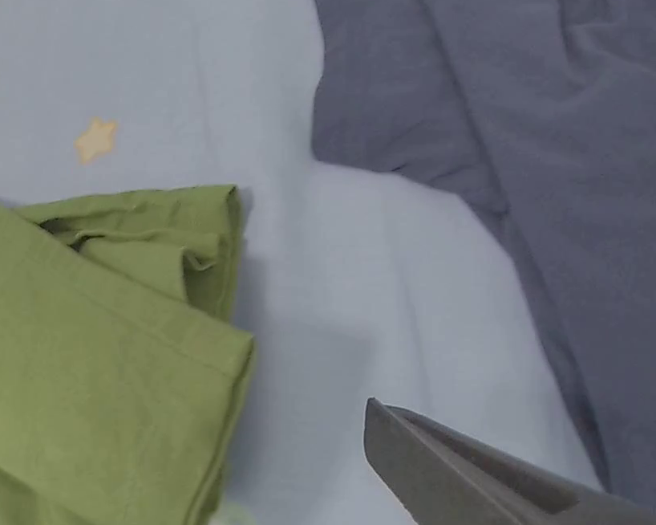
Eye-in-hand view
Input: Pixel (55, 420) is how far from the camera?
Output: Its depth is about 13 cm.
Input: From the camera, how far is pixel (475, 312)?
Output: I'd estimate 16 cm.
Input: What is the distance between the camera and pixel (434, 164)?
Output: That's 17 cm.
